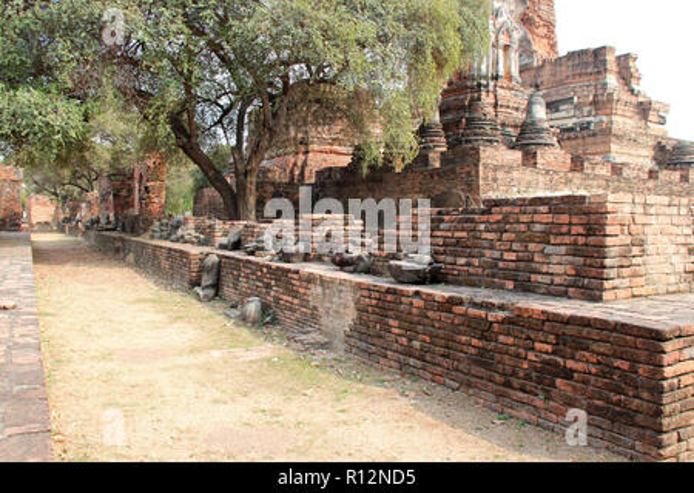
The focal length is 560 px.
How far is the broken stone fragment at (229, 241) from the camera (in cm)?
791.0
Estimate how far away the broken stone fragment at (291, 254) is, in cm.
602.0
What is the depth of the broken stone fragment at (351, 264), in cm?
506.8
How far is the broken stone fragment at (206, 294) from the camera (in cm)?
709.0
